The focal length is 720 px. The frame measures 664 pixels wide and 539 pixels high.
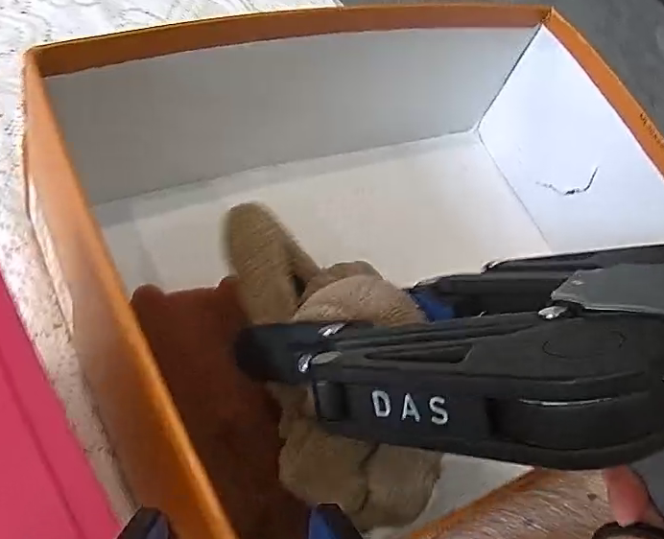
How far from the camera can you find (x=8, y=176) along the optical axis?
327 mm

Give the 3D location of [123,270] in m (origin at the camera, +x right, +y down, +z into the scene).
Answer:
(-0.096, 0.000, 0.319)

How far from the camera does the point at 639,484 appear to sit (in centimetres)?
17.4

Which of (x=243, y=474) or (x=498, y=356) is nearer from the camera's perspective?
(x=498, y=356)

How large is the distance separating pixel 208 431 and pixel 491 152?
0.28 meters

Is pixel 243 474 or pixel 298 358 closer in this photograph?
pixel 298 358

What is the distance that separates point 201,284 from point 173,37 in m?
0.12

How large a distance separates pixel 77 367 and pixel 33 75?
0.12 meters

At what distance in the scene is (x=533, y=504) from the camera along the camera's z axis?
315 millimetres

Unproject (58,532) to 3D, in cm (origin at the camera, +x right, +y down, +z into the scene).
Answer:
(-6.3, 6.1, 14.9)

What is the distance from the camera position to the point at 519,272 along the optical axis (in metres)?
0.23

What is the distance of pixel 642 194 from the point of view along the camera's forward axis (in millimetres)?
363

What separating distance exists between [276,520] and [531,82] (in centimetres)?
29.1

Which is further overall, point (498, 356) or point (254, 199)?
point (254, 199)

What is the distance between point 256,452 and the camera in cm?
26.4

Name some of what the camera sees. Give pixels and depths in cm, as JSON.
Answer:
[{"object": "brown sponge", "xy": [209, 385], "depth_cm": 27.3}]

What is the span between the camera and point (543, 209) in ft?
1.40

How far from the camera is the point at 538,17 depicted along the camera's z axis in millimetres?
380
